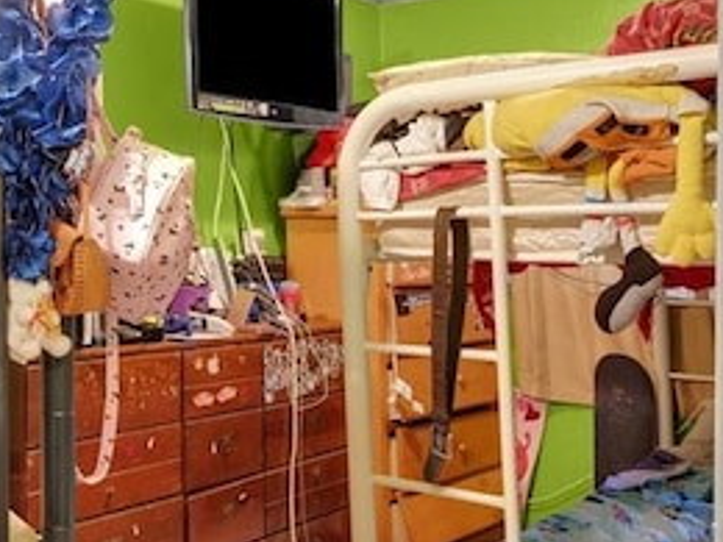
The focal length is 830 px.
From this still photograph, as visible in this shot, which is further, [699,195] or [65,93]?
[699,195]

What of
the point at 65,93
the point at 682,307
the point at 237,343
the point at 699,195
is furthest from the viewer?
the point at 682,307

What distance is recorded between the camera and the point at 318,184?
3735 mm

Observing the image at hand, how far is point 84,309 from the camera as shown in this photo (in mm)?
1490

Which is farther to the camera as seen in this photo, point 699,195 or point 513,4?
point 513,4

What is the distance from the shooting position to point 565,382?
13.6 ft

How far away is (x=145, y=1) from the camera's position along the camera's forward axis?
3.13 metres

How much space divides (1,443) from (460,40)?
11.5ft

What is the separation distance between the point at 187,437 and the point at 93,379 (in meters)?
0.43

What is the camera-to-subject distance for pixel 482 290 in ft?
12.0

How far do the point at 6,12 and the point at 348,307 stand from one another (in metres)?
0.98

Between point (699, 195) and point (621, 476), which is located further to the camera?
point (621, 476)

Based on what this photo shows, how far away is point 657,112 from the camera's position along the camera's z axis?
1824mm

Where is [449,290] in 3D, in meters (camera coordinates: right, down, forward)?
(0.17, 0.04, 1.91)

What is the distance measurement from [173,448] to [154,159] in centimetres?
139

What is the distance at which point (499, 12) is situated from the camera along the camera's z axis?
422cm

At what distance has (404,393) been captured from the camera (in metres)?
3.52

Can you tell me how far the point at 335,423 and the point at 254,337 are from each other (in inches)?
24.9

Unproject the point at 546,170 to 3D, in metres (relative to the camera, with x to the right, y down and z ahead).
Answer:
(0.38, -0.22, 1.93)

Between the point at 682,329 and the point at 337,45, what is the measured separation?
1.84m

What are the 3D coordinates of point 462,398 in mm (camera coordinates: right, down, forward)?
(387, 532, 3776)

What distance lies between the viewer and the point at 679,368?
3.85m

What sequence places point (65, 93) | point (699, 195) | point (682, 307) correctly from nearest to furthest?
1. point (65, 93)
2. point (699, 195)
3. point (682, 307)
